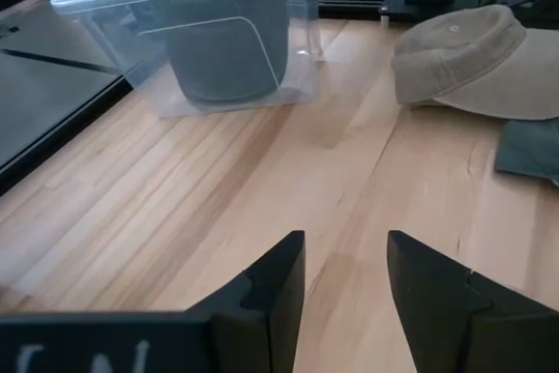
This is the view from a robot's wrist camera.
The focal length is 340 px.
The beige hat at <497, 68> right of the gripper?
Yes.
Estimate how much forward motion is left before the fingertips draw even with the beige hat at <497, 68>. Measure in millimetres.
Around 230 mm forward.
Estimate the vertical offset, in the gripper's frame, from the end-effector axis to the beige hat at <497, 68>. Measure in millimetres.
It's 56 mm up.
